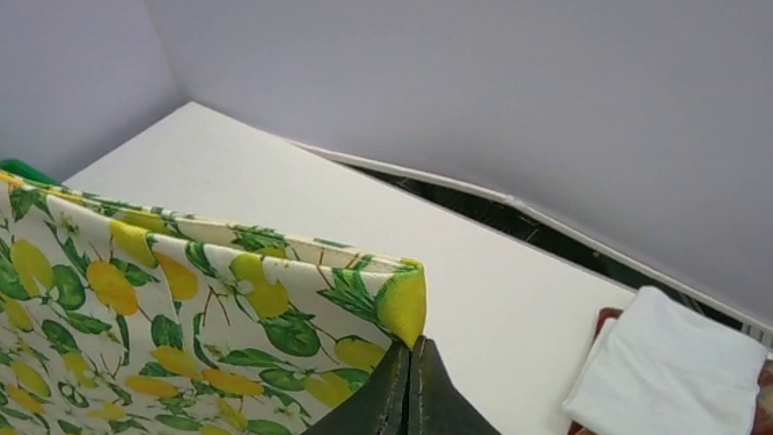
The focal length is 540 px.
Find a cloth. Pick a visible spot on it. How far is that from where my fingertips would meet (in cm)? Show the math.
Where the fingertips would meet: at (414, 352), depth ≈ 14.9 cm
Cloth: at (669, 381), depth ≈ 57.2 cm
Forward = object depth − fingertip depth = 57.2 − 14.9 = 42.3 cm
Right of the fingertips ≈ 25.9 cm
Down from the fingertips ≈ 8.6 cm
Distance = √(forward² + right² + down²) = √(42.3² + 25.9² + 8.6²) = 50.3 cm
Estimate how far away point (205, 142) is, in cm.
86.6
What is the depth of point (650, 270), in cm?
69.2
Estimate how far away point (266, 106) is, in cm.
84.4
